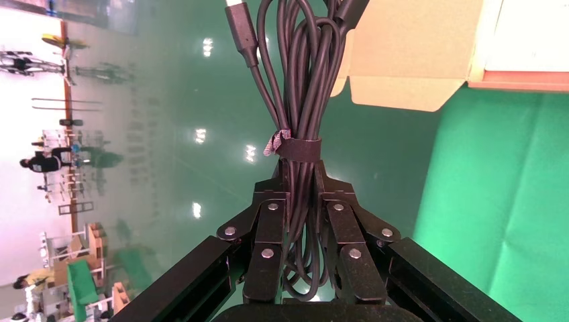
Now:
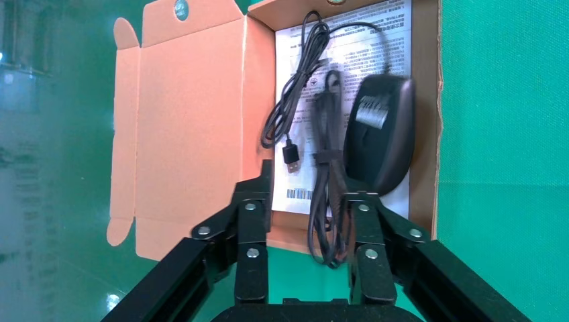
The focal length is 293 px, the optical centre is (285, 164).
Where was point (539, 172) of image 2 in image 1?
out of view
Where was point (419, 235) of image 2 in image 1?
on the gripper
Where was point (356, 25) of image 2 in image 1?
out of view
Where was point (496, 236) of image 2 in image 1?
out of view
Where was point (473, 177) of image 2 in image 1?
out of view
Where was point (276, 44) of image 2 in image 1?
out of view
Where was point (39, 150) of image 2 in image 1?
[221, 36]
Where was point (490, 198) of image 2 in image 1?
out of view
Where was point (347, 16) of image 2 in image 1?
out of view
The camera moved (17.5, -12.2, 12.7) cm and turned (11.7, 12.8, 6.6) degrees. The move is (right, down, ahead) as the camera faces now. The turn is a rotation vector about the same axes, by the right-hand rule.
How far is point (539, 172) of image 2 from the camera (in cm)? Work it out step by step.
Match in image 1: out of view, so can't triangulate
Depth by eye ~ 20.1 cm
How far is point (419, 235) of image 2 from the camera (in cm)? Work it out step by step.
Match in image 1: it moves with the camera, so can't triangulate
Depth by eye ~ 10.7 cm
